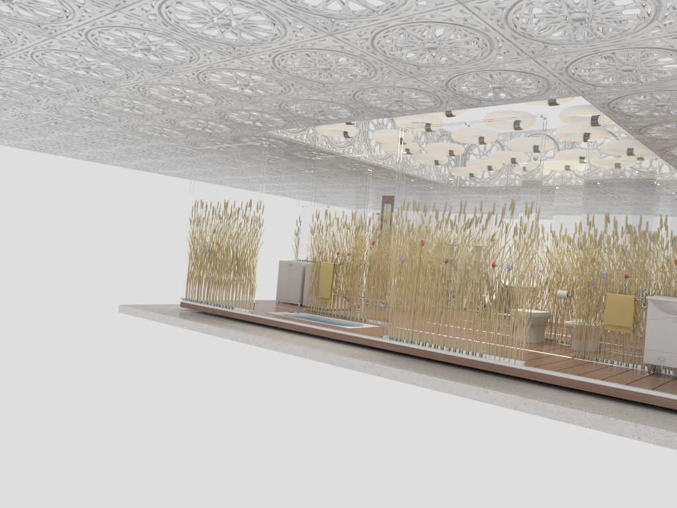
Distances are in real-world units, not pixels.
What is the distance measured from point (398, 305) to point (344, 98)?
8.30 ft

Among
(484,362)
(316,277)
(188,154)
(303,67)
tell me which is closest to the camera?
(303,67)

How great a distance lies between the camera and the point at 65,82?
7100mm

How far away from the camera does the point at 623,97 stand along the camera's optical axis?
19.3 ft

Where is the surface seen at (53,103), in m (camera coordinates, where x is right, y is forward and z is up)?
(-4.04, 8.31, 2.13)

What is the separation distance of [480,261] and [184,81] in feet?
12.7

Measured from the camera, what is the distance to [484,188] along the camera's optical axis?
6.43m

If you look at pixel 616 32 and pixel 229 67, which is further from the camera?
pixel 229 67

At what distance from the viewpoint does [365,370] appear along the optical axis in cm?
650

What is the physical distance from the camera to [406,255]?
7.05 metres

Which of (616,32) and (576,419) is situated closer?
(616,32)

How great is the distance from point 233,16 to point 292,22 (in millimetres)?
473

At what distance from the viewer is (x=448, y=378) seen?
19.5ft

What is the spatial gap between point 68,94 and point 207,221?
2865mm

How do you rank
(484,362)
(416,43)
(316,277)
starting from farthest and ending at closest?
(316,277) > (484,362) > (416,43)

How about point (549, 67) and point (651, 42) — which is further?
point (549, 67)

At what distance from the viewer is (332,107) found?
7.28 metres

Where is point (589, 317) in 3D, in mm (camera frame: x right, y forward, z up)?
(2926, 6837, -736)

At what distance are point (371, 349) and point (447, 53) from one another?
3.78m

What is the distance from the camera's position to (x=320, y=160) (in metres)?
9.79

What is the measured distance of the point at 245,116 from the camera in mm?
8134

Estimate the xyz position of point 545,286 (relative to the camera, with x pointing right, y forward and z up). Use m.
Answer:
(2.99, 8.45, -0.46)

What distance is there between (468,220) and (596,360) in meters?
2.22
